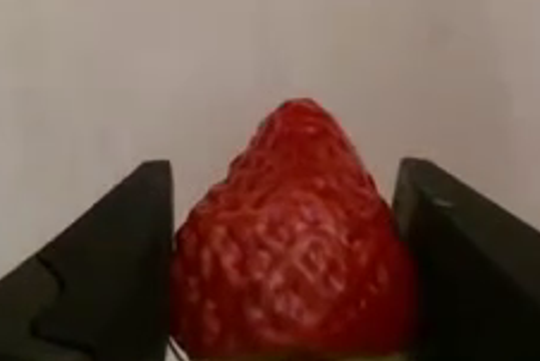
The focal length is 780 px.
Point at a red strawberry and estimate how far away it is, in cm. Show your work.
Position in the image: (290, 264)
Edges: (176, 241), (393, 227)
Apparent span = sqrt((393 - 176)^2 + (241 - 227)^2) = 217 px
True span ≈ 2.4 cm
Depth = focal length * true span / apparent span = 780 * 2.4 / 217 = 8.6 cm
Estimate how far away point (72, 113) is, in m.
0.180
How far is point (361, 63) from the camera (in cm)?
17.0
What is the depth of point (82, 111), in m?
0.180
